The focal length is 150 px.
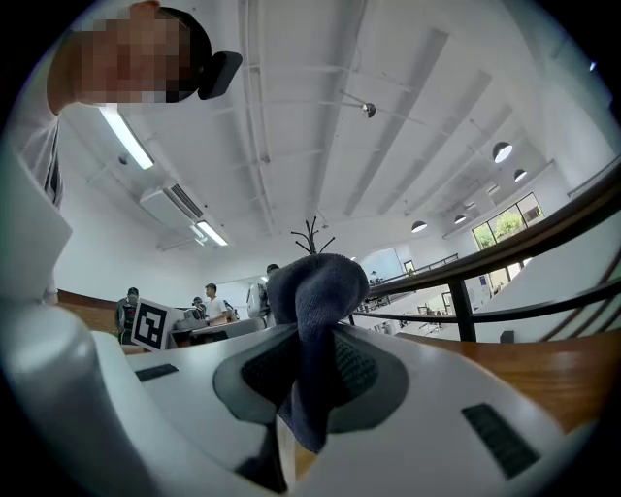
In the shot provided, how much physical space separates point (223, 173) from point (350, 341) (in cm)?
385.7

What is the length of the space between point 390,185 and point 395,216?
80.87 inches

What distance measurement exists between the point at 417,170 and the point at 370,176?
1674 millimetres

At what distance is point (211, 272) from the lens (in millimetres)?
4914

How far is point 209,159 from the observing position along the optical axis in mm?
2367

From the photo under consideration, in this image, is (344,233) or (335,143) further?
(344,233)

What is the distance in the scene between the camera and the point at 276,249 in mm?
5529

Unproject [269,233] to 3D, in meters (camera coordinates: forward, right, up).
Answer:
(5.530, -1.661, 0.766)

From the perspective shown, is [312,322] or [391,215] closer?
[312,322]

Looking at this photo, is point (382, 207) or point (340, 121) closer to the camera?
point (340, 121)

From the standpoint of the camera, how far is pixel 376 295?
1048 millimetres

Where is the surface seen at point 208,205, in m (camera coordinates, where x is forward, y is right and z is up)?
(3.408, -2.830, 1.306)

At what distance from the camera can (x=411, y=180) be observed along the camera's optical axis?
13.335 feet

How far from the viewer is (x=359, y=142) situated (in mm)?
2958

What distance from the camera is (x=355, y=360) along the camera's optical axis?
0.068m

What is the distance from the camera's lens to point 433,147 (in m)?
2.923

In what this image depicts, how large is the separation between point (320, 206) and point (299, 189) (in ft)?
3.694
